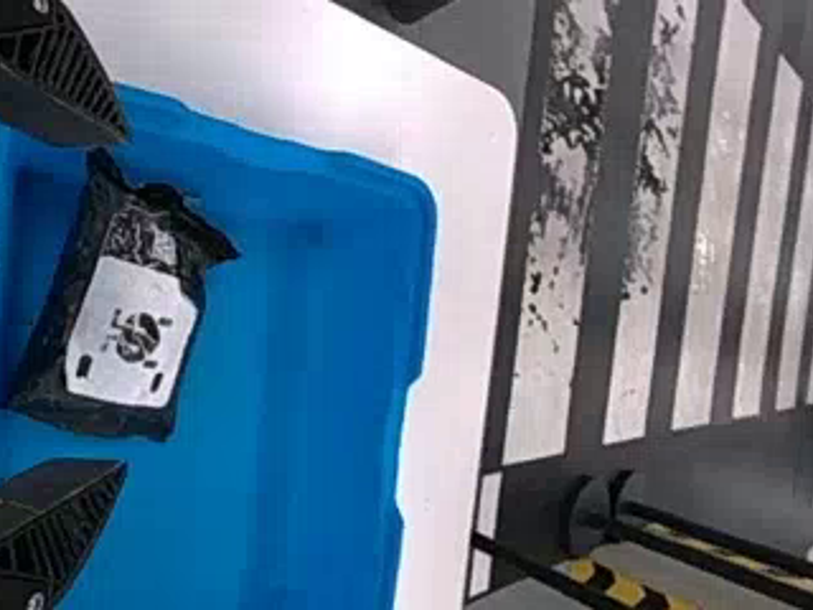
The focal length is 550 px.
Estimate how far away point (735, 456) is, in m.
3.473
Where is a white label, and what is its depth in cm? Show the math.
Pixel: (138, 313)
Endpoints: (110, 399), (153, 269)
Apparent span = √((153 − 110)² + (399 − 269)²) = 137 px
Real span ≈ 6.5 cm
Distance = focal length × real span / apparent span = 550 × 6.5 / 137 = 26.1 cm
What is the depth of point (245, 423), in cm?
34.9
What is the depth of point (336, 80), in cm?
36.8
